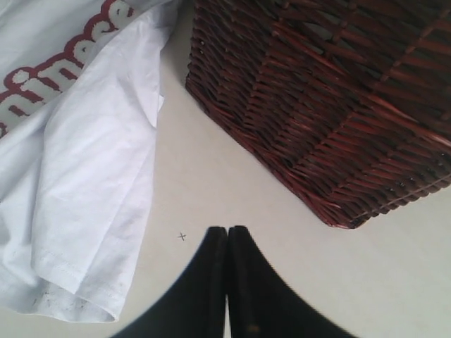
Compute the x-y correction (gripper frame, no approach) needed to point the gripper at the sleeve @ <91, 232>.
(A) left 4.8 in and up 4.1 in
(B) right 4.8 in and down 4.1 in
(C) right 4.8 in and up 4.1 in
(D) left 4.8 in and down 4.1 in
D
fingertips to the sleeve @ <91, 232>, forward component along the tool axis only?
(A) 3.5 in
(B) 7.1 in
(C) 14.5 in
B
